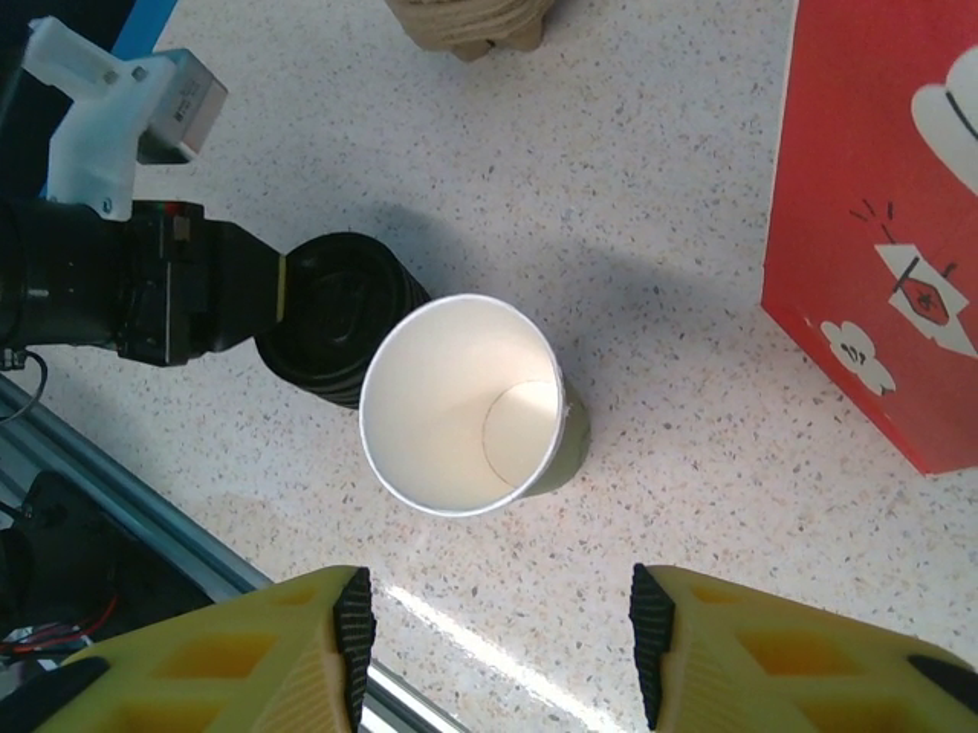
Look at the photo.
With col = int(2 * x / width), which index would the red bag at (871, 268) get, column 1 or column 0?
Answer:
column 1
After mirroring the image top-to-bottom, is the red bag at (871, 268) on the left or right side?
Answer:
right
